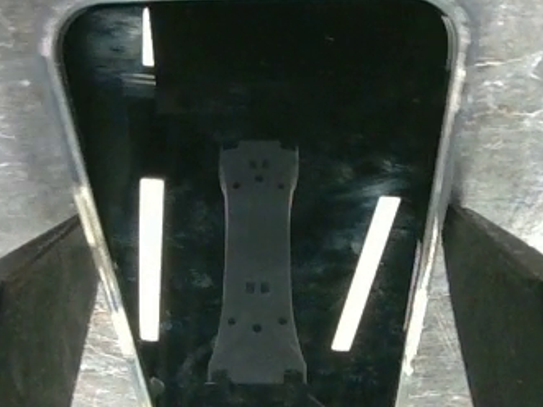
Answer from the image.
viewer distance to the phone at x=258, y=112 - 125 millimetres
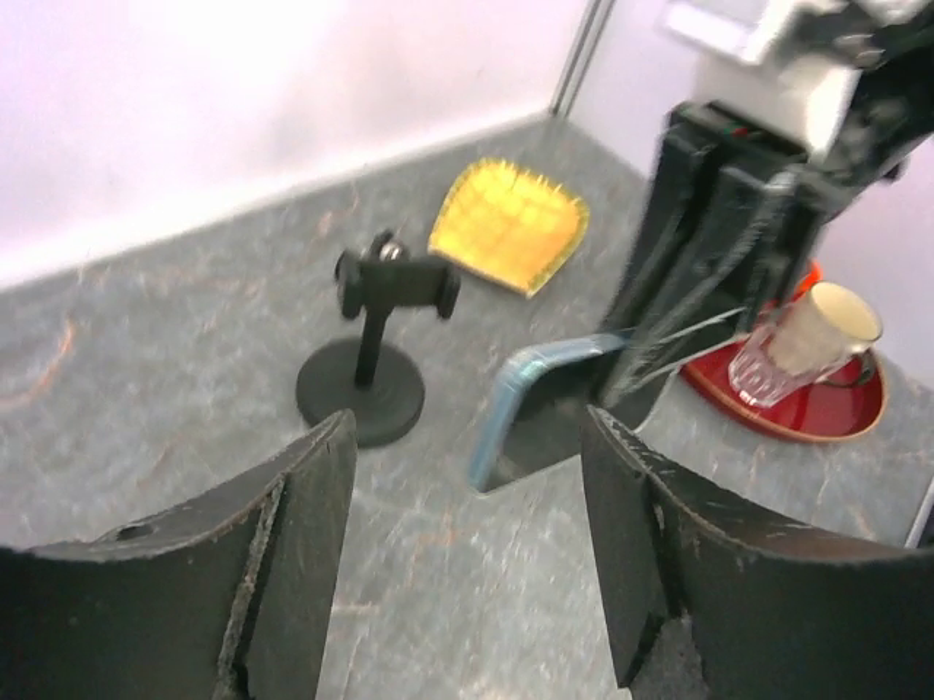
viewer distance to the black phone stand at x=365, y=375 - 481 millimetres
